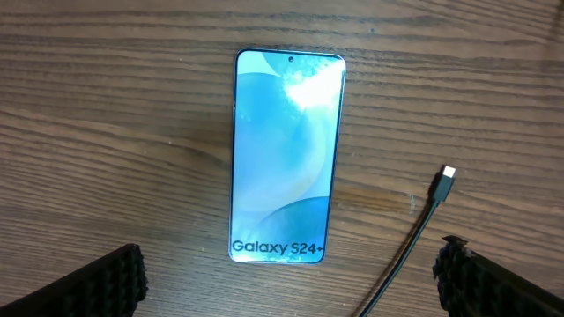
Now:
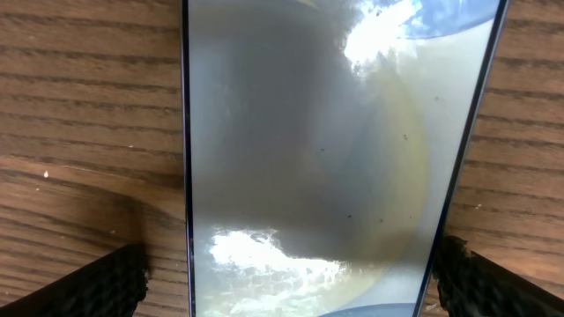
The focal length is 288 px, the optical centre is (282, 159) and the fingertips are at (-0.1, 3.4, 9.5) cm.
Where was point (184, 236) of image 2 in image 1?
[227, 170]
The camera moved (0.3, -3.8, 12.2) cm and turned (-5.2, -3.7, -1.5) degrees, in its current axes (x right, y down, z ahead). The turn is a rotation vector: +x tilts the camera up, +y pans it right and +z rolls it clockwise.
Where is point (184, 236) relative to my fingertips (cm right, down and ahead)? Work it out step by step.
Same point in image 1: (227, 170)
Lens distortion: small
Without the rotation = (227, 170) rotated by (5.2, 3.7, 1.5) degrees = (246, 143)
Disparity in y = 143 - 236 = -93 px
Pixels from centre = 143 - 159 = -16 px
Depth = (focal length * move down - pixels from centre * move ahead) / disparity = (288 * (-3.8) - (-16) * 12.2) / (-93) = (-1094.4 - (-195.2)) / (-93) = -899.2 / (-93) = 9.7 cm
Right of the camera = (x - centre x) * depth / focal length = (184 - 282) * 9.7 / 288 = -3.3 cm
Down from the camera = (y - centre y) * depth / focal length = (236 - 159) * 9.7 / 288 = 2.6 cm
Offset = (right, down, depth) - fingertips = (-3.3, 2.6, 9.7) - (-0.1, 3.4, 9.5) = (-3.2, -0.8, 0.2) cm
Is that point where the fingertips would close? maybe
